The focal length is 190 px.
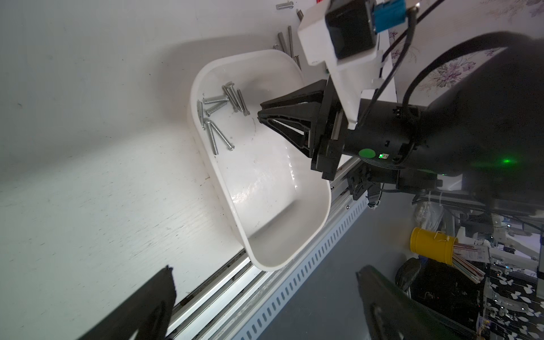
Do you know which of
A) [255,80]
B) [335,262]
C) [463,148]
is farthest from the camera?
[335,262]

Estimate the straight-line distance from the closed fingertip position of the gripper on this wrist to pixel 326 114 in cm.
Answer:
14.2

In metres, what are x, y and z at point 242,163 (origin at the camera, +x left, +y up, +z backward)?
(0.038, 0.006, -0.275)

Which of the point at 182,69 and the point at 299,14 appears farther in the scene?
the point at 299,14

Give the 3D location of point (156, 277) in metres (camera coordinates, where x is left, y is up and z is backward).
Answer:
(0.050, -0.046, -0.085)

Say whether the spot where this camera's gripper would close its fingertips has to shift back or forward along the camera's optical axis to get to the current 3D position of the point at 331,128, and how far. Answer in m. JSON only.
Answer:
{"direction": "forward", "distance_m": 0.091}

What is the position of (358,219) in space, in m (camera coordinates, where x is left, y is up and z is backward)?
(-0.220, -0.119, -0.466)

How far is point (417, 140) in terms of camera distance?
16.7cm

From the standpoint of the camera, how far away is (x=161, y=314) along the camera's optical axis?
8.4 centimetres

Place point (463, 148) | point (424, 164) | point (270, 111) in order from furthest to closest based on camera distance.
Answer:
point (270, 111) > point (424, 164) > point (463, 148)

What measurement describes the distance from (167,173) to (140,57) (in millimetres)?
119

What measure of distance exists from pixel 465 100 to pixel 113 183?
0.294 metres

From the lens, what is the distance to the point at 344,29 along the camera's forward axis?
0.394ft

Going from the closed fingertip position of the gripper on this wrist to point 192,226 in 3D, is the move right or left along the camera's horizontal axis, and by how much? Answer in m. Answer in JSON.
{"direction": "left", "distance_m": 0.097}

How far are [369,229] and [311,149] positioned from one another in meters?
0.403

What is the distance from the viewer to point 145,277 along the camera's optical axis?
0.702ft

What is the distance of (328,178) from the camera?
21.1 centimetres

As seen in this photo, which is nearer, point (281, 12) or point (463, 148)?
point (463, 148)

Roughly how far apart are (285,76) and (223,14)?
0.109 metres

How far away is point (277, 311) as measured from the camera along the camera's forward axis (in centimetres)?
32.7

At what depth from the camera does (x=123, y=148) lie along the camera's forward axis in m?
0.197

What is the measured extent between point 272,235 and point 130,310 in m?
0.238

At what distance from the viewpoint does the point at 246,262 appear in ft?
0.945

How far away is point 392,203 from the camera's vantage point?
57.4cm

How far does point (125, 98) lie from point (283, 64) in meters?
0.182

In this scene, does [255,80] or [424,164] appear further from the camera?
[255,80]

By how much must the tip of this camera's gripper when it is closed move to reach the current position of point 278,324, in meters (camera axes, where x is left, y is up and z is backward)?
(-0.016, -0.204, -0.235)
